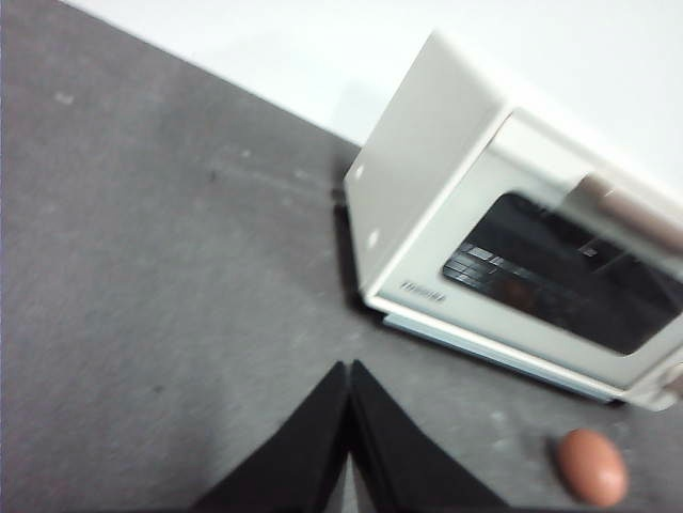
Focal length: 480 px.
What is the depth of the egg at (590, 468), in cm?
39.9
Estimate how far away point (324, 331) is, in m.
0.374
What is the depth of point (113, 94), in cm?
49.3
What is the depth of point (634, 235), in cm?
36.5
